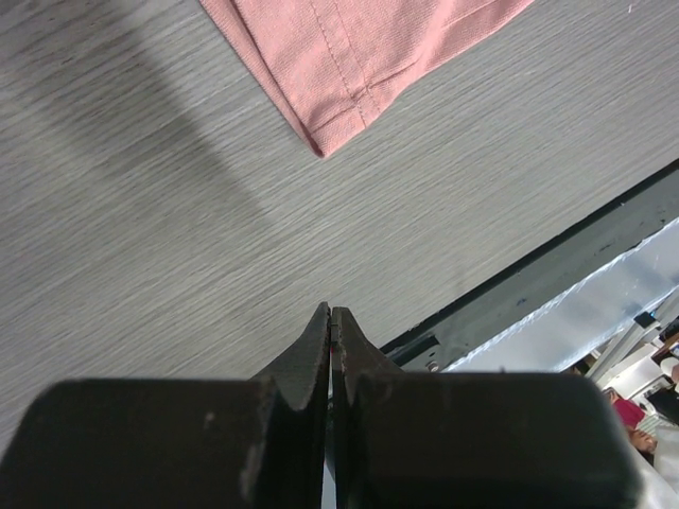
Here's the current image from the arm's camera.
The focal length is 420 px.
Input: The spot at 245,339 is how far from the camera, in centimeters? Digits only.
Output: 22.0
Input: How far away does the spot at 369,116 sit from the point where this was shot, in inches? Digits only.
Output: 5.8
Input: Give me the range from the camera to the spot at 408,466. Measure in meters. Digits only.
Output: 0.030
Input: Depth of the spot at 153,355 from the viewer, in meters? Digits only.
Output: 0.193
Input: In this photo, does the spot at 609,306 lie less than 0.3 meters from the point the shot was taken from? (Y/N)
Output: N
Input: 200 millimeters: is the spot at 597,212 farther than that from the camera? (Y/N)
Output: Y
